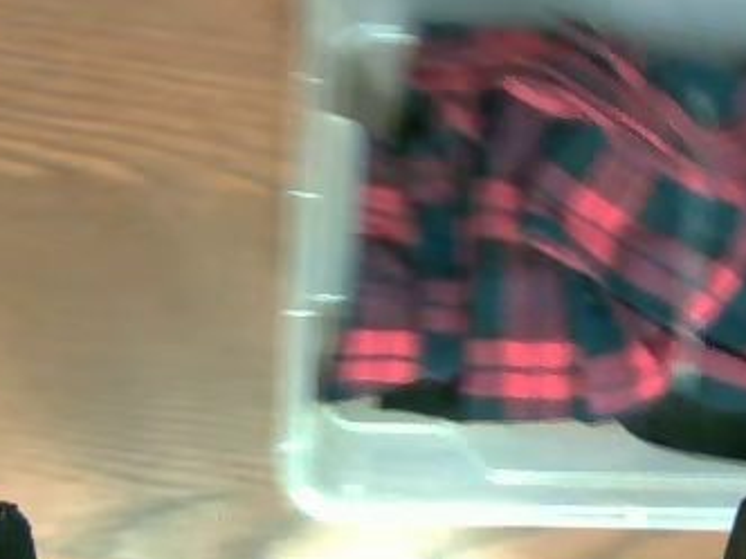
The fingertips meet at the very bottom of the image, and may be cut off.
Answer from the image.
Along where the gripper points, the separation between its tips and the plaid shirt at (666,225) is 26cm.
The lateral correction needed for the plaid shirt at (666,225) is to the right.
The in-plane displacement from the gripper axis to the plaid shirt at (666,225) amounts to 15cm to the right and 6cm down.
